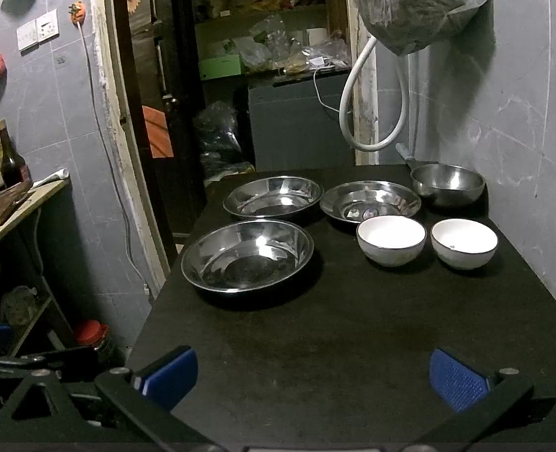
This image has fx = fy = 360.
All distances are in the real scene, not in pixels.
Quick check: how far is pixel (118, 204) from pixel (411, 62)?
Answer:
37.9 in
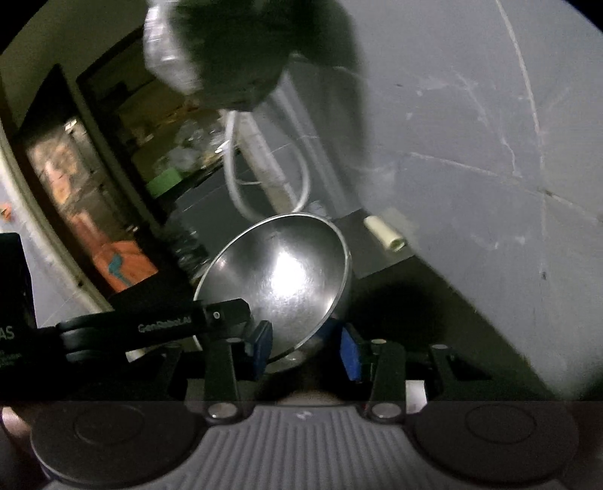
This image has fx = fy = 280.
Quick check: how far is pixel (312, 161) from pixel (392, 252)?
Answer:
13.6 in
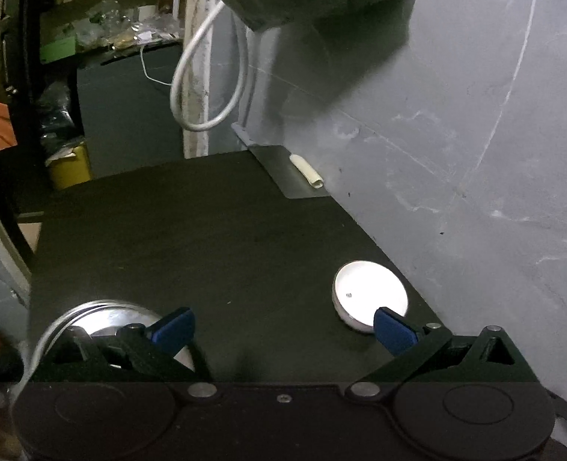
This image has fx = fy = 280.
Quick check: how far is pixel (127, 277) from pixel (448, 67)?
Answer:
16.9 in
